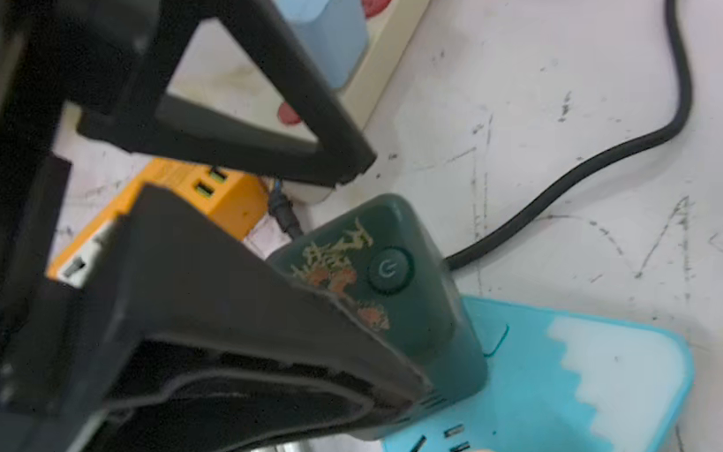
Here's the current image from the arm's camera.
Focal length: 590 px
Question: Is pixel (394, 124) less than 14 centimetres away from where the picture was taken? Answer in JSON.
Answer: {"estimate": false}

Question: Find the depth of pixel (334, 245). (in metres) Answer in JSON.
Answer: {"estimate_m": 0.194}

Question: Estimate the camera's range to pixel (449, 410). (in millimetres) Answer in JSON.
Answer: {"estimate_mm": 215}

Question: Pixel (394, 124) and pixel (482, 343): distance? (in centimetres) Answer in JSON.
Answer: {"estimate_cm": 15.3}

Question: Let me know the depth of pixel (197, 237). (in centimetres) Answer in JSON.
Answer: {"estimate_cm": 8.6}

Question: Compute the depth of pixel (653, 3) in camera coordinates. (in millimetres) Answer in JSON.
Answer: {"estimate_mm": 345}

